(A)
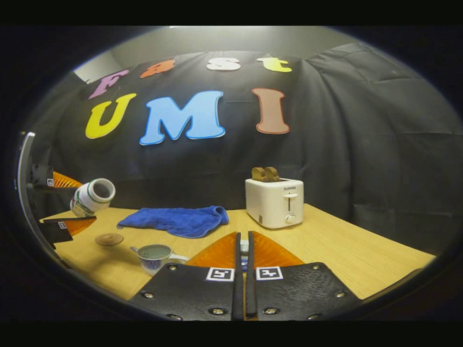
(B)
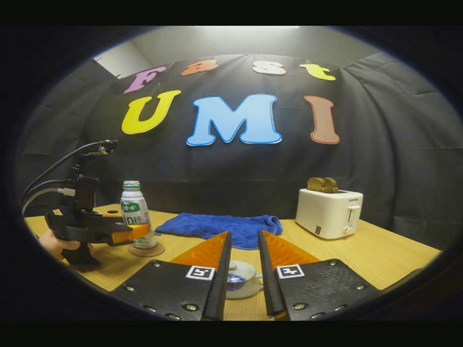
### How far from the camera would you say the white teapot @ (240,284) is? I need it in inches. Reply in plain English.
6 in, roughly.

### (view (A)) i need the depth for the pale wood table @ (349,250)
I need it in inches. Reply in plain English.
The depth is 8 in.

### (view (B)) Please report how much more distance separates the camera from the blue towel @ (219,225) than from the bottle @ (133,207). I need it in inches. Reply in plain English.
Close to 8 in.

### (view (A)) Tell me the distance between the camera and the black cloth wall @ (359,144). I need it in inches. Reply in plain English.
Close to 17 in.

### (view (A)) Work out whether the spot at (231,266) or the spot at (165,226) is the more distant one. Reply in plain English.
The farther one is the spot at (165,226).

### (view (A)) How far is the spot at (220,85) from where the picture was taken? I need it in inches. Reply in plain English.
Close to 24 in.

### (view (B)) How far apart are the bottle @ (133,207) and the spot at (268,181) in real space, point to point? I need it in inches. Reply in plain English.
The distance is about 18 in.

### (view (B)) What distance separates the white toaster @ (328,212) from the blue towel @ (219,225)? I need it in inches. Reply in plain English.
Around 13 in.

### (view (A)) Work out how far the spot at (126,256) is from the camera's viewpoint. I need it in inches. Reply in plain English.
That's 9 in.

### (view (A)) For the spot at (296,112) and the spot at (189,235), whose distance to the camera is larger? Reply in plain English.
The spot at (296,112) is farther.

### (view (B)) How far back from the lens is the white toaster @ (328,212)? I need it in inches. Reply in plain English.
Its depth is about 13 in.

